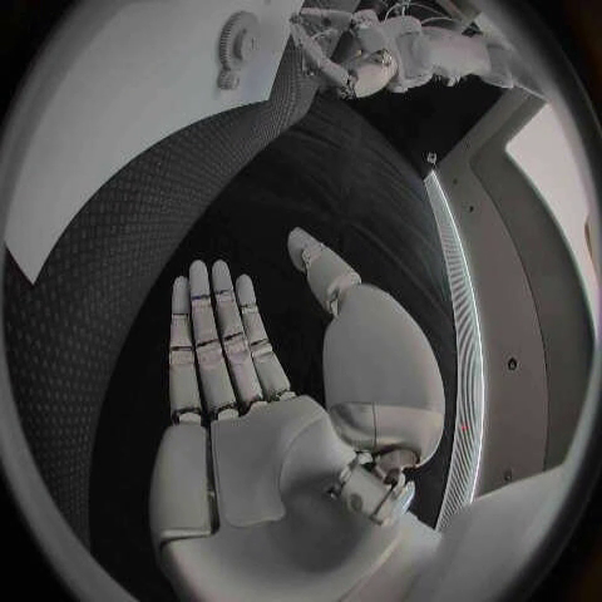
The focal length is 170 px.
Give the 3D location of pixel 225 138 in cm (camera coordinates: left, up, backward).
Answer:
(10.7, 19.5, -19.7)

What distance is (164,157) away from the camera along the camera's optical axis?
0.11m

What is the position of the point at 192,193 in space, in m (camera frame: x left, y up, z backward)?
(0.148, 0.122, -0.196)

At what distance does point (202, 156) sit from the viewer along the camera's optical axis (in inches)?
6.77

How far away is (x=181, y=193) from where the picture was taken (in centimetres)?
17.1

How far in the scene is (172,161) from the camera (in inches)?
5.00

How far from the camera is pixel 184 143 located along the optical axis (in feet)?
0.42

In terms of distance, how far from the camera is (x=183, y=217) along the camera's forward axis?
203 millimetres

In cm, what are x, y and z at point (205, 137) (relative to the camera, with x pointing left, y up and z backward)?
(11.4, 16.2, -15.4)

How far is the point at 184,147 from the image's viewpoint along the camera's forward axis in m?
0.13

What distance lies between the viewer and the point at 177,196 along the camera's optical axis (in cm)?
16.6

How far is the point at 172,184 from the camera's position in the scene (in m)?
0.15
